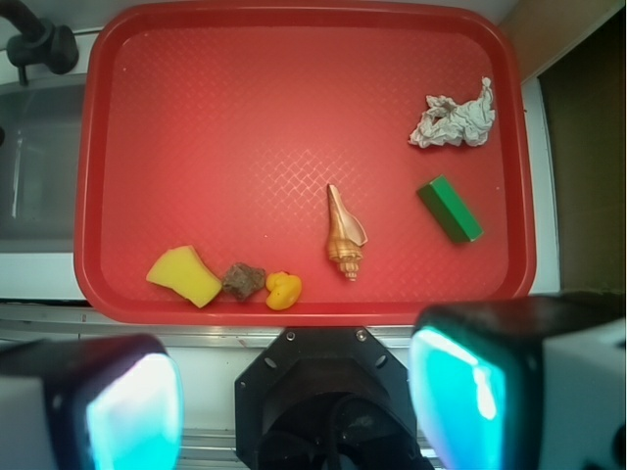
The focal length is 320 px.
**Question:** The green block at x=451, y=208 is how far from the camera? Round it.
**Answer:** Roughly 0.26 metres

**Question:** Quick one: depth of the yellow sponge at x=183, y=276? Round it.
**Answer:** Roughly 0.27 metres

**Question:** How far off is the seashell at x=343, y=235 from whoever took this picture? Round it.
**Answer:** Roughly 0.26 metres

**Question:** Does the red tray at x=293, y=98 lie beyond 0.12 metres of the camera?
**Answer:** Yes

**Question:** For this image, determine the depth of the crumpled white paper at x=455, y=118. Round it.
**Answer:** Roughly 0.26 metres

**Question:** Q: distance between the crumpled white paper at x=455, y=118 and the spot at pixel x=316, y=267? Round it.
**Answer:** Roughly 0.17 metres

